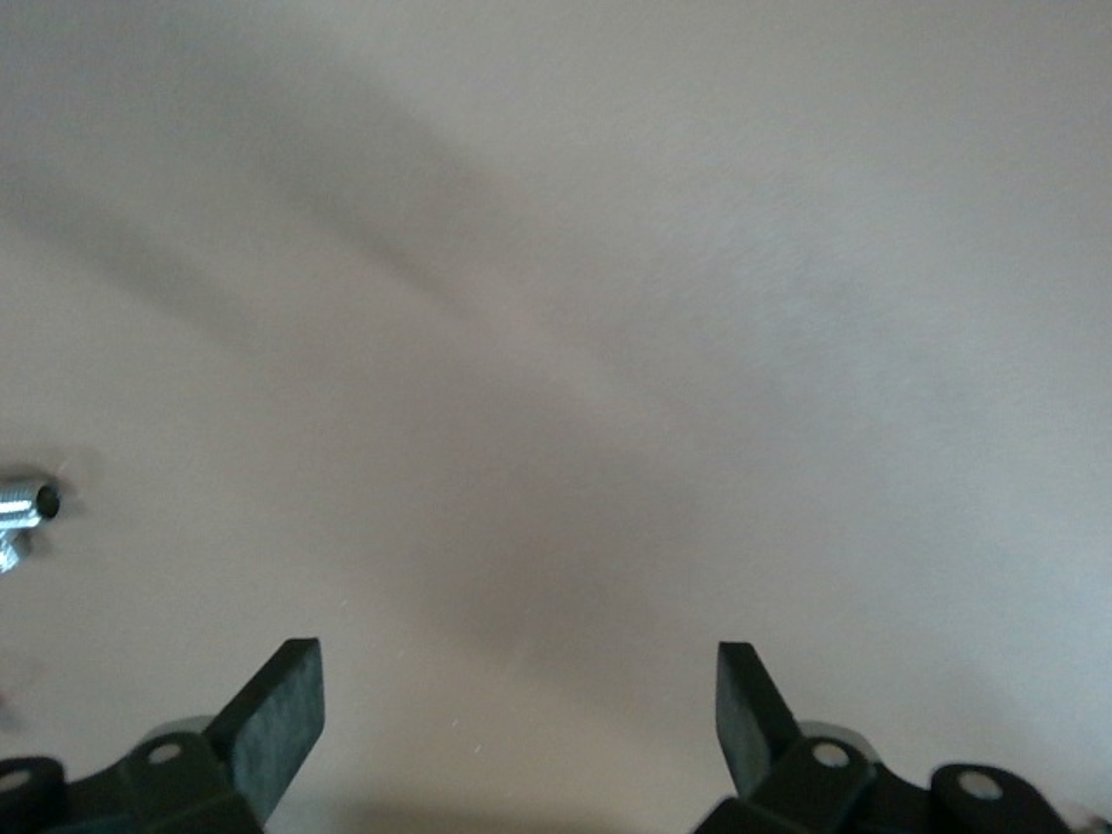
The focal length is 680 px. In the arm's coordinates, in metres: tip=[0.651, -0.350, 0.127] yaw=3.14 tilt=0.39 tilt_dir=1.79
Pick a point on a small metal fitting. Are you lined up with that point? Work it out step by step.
Small metal fitting: at (28, 499)
Going straight down, the gripper lands at: (506, 432)
Error right in the image ≈ -0.187 m
Error up in the image ≈ -0.009 m
Image right, in the arm's axes = (cos(yaw), sin(yaw)) = (cos(3.14), sin(3.14)) = (-1.000, 0.002)
Image up, in the arm's axes = (-sin(yaw), cos(yaw)) = (-0.002, -1.000)
Move = error right · image right + error up · image up = -0.187 · (-1.000, 0.002) + (-0.009) · (-0.002, -1.000) = (0.187, 0.009) m
New position = tip + move = (0.651, -0.350) + (0.187, 0.009) = (0.838, -0.341) m
Distance to move = √(0.187² + 0.009²) = 0.187 m
Lined up (within 0.02 m)? 0.187 ≥ 0.02, so no
